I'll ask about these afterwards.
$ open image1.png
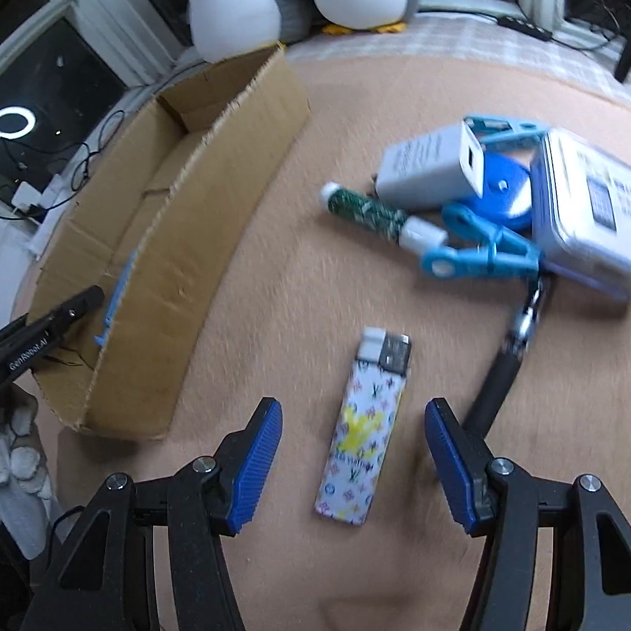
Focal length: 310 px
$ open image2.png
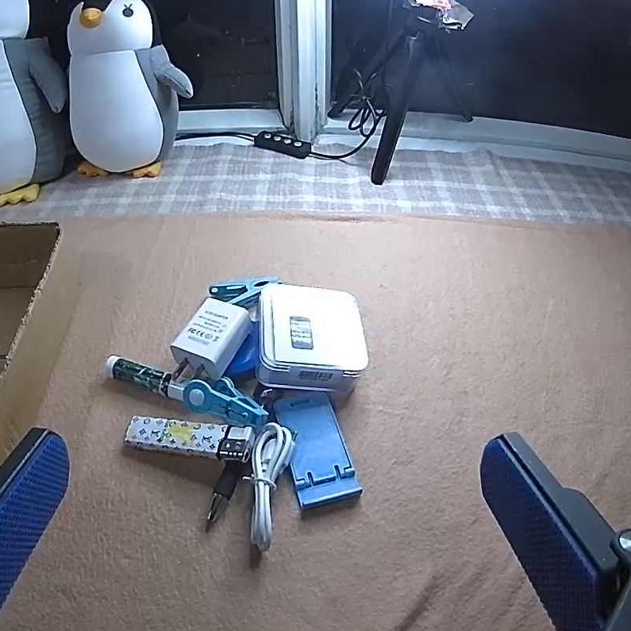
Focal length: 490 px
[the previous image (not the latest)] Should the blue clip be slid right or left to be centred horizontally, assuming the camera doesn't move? left
